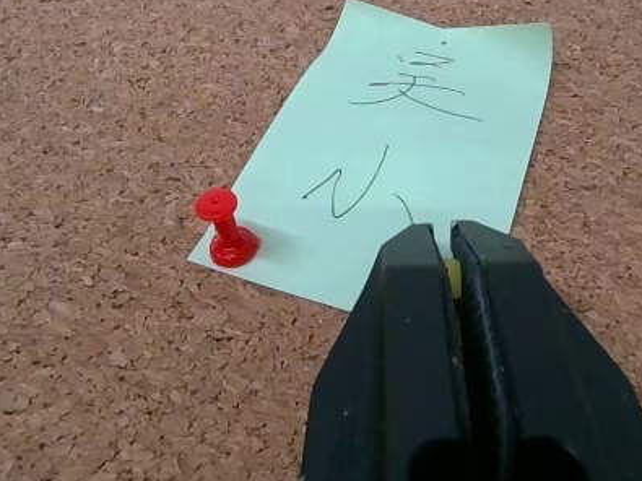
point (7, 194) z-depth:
12.6 cm
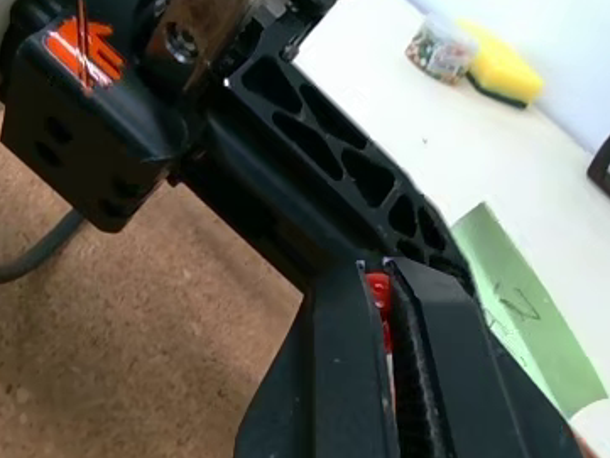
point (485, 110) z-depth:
61.5 cm
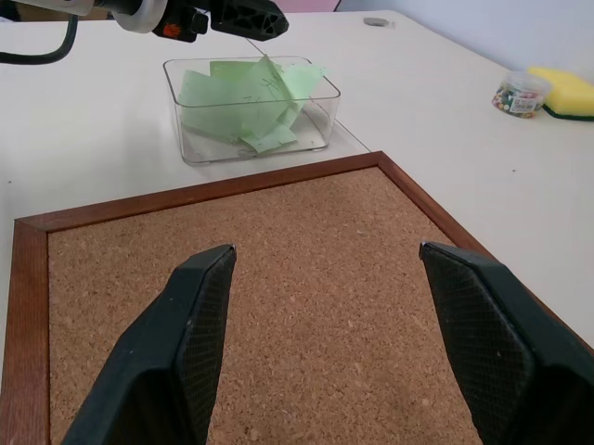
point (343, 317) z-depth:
21.3 cm
